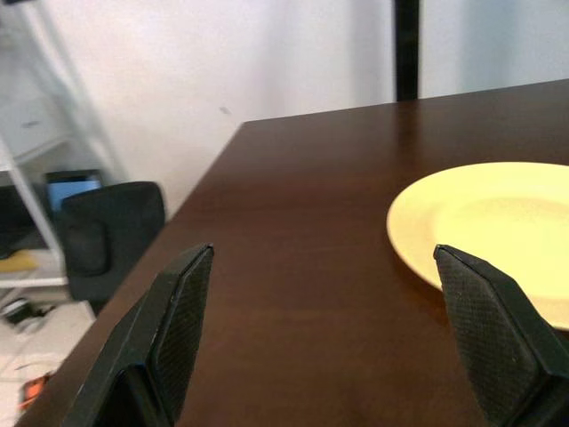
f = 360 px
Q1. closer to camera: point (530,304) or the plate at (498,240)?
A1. point (530,304)

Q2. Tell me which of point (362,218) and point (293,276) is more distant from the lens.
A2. point (362,218)

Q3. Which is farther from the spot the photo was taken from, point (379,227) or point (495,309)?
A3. point (379,227)

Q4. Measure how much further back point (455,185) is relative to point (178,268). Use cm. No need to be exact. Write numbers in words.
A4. twenty-five centimetres

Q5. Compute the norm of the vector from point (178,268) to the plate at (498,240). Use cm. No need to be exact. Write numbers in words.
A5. twenty-six centimetres

